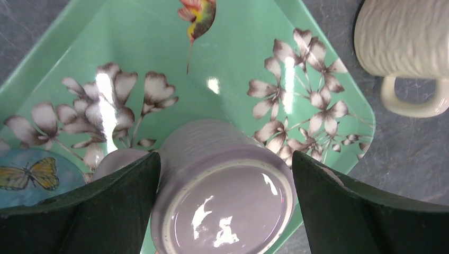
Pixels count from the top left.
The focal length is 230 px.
Operator: Is the cream ribbed ceramic mug at (x=401, y=32) right of the gripper or left of it?
a. right
b. left
Robot: a. right
Operator: left or right to line up w/ the green tray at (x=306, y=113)?
a. right
b. left
Robot: a. right
Operator: Along the line the hand is pointing, how far ahead of the fingertips does the green tray lie?
a. 0.012 metres
b. 0.046 metres
c. 0.088 metres
d. 0.024 metres
Robot: c. 0.088 metres
Operator: After a 0.07 metres push forward along its pointing axis, is the end effector still shy of the cream ribbed ceramic mug at (x=401, y=32)?
a. Yes
b. No
Robot: a. Yes
